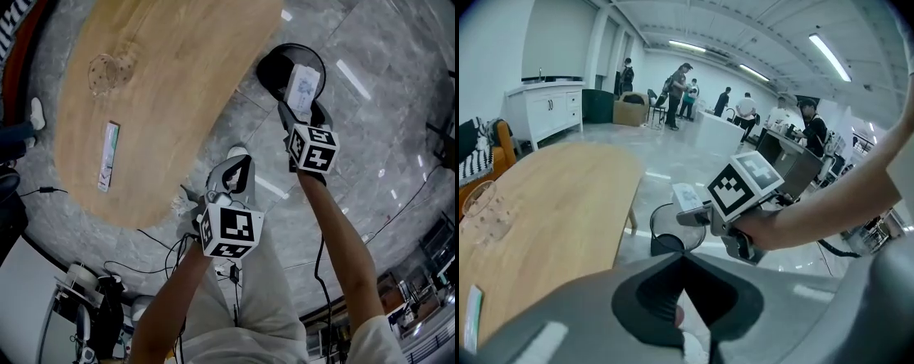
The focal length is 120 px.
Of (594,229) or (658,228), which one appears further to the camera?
(658,228)

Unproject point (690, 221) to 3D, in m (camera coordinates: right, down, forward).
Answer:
(0.008, 0.078, 0.236)

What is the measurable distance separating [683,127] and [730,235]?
356.2 cm

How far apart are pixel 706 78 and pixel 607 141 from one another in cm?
458.3

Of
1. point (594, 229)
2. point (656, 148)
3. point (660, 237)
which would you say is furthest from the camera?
point (656, 148)

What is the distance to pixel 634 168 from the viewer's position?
15.00 inches

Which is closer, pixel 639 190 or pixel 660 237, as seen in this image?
pixel 660 237

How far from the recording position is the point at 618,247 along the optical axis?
7.24 inches

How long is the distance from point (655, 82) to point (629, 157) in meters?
5.344

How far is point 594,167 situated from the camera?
1.079ft

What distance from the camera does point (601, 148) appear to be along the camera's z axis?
0.433m

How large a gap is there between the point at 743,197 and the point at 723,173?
4.1 cm

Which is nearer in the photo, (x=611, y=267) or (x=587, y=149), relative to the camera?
(x=611, y=267)

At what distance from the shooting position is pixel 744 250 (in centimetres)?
18.0

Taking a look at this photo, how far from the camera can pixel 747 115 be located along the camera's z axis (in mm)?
3416

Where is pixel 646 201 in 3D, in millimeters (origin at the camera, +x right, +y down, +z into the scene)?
(-295, 140, 878)

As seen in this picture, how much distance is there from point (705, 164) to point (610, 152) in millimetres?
1375

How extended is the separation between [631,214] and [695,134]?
2086mm

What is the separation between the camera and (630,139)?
1.751m

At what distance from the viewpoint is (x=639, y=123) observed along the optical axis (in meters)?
2.380

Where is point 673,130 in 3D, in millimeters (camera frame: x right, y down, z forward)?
(-296, -1188, 2767)

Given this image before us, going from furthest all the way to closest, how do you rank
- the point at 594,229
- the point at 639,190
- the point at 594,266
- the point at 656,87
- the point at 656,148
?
the point at 656,87 > the point at 656,148 > the point at 639,190 > the point at 594,229 > the point at 594,266

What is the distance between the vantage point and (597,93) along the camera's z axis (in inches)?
65.87
